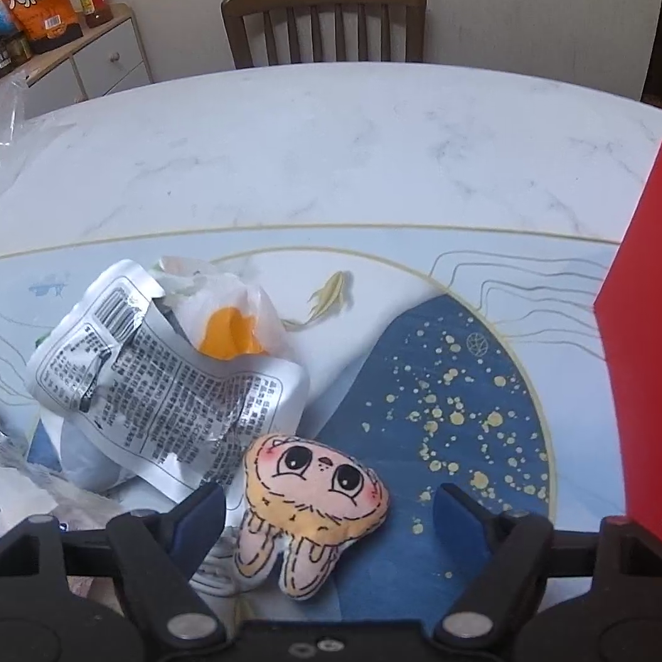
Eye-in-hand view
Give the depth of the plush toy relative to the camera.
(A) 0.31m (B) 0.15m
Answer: B
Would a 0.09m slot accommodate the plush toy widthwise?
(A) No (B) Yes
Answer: B
